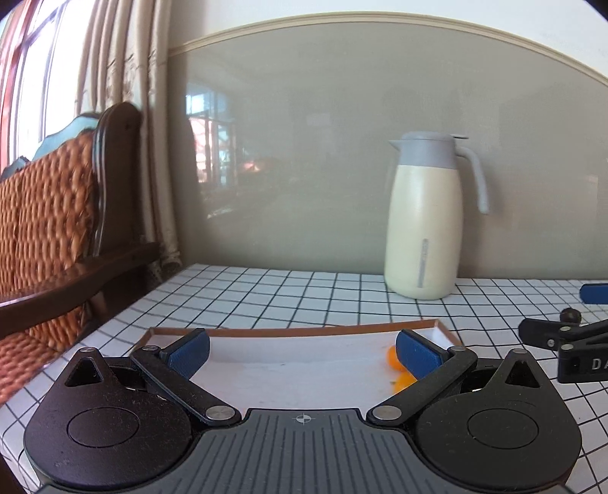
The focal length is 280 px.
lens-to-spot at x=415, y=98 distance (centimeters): 47.3
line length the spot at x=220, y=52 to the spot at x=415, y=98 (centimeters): 45.3
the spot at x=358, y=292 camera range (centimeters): 48.4
